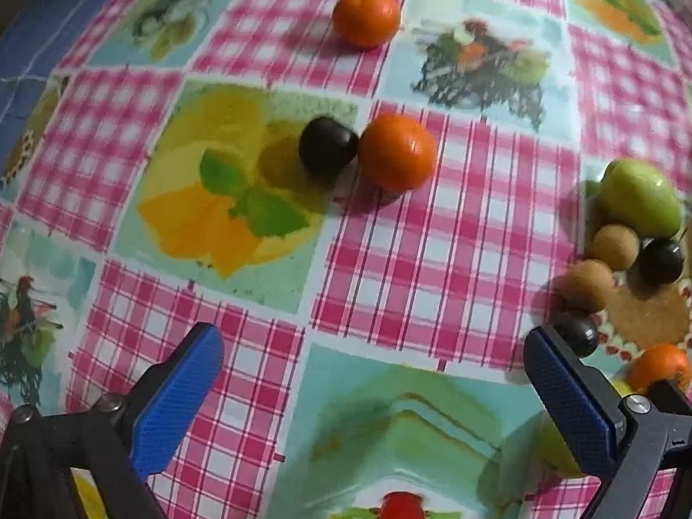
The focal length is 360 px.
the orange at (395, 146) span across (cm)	3.5
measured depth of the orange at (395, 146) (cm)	15.0
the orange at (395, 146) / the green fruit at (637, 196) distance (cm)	12.3
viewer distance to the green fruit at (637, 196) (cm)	14.3
